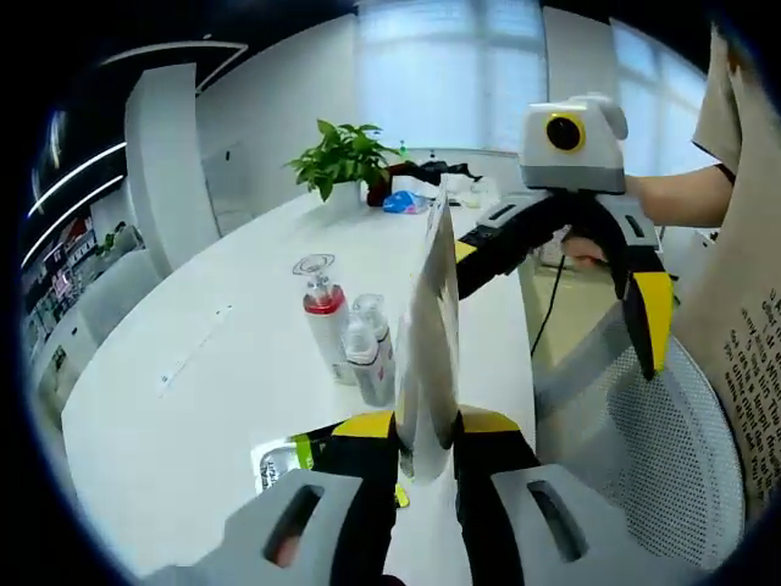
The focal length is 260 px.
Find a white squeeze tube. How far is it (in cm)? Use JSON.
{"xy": [361, 348], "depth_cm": 23.2}
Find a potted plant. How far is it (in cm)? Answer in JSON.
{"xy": [345, 158], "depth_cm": 77.2}
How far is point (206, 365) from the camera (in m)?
0.33
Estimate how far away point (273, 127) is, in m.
1.84
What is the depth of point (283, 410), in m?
0.28
